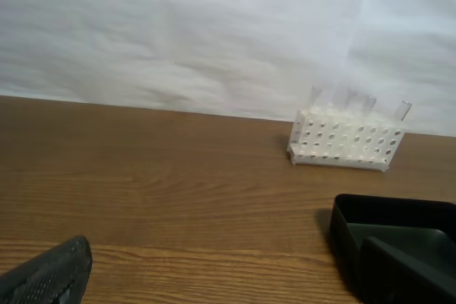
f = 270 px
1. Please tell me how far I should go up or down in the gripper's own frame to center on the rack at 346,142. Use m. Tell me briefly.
You'd move 0.12 m down.
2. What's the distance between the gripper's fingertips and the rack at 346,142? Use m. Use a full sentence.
The Euclidean distance from the gripper fingertips to the rack at 346,142 is 0.44 m.
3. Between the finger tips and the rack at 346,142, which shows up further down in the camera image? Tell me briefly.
The finger tips are further down in the camera image.
